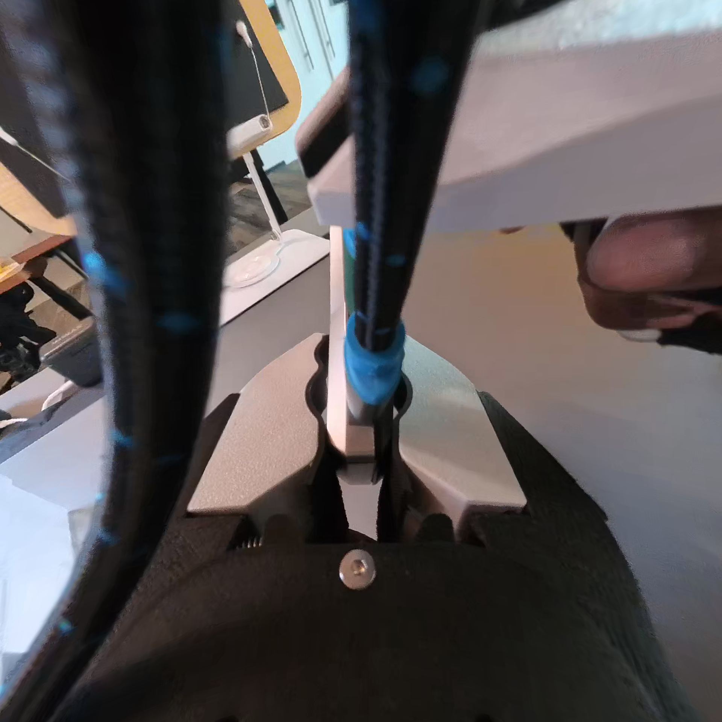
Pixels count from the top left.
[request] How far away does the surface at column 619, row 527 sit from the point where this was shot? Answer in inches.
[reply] About 5.8 inches
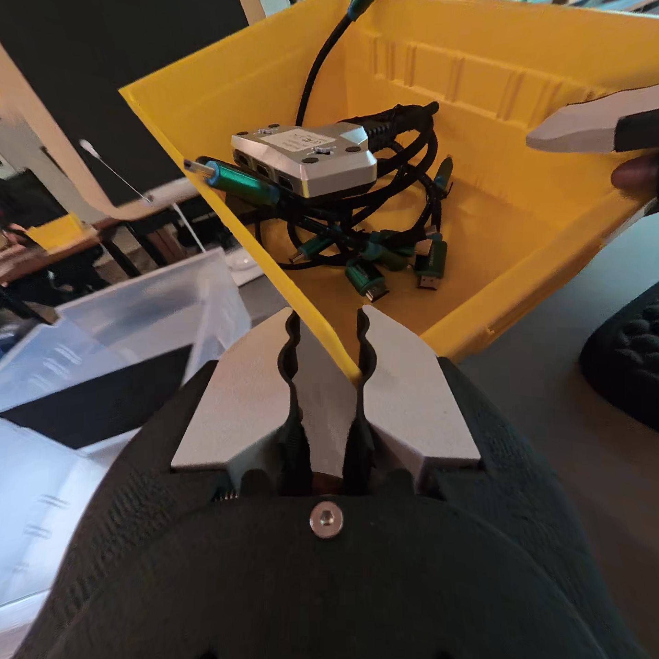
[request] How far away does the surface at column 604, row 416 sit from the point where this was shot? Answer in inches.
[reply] About 7.1 inches
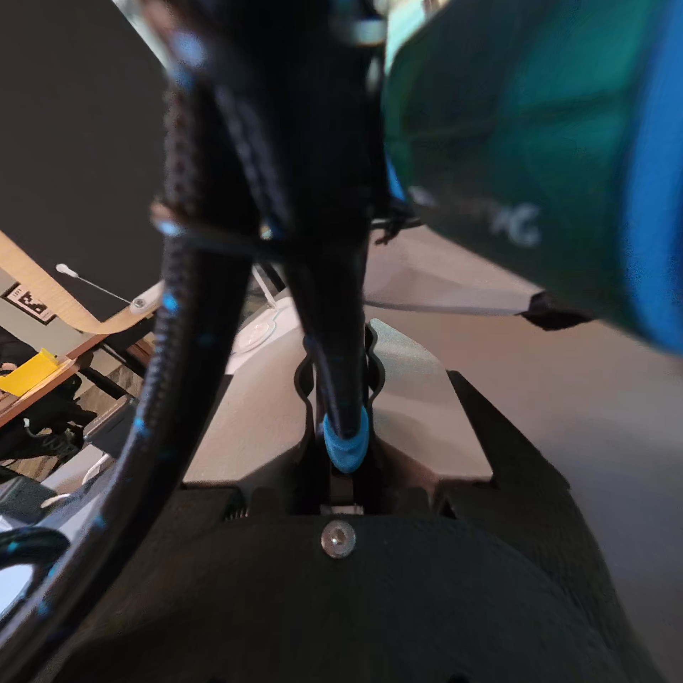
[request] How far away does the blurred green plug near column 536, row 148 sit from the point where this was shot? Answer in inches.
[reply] About 1.1 inches
